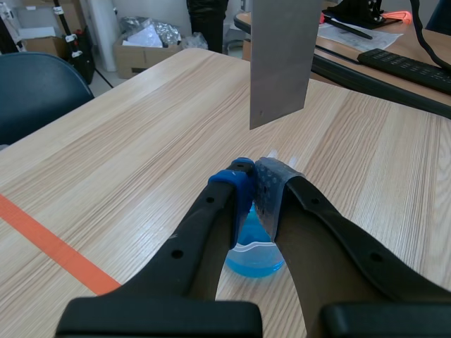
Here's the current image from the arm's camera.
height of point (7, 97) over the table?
It's 2.6 cm up.
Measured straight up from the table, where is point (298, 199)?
Its height is 20.2 cm.
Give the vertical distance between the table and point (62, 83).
Its height is 2.2 cm.
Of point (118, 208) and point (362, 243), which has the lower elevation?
Point (118, 208) is lower.
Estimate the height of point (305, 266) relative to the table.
It's 18.7 cm up.
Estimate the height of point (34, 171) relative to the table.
Its height is 0.0 cm.
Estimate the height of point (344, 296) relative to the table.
It's 20.1 cm up.
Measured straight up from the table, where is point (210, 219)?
It's 20.5 cm up.
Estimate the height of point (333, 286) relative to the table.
It's 19.8 cm up.
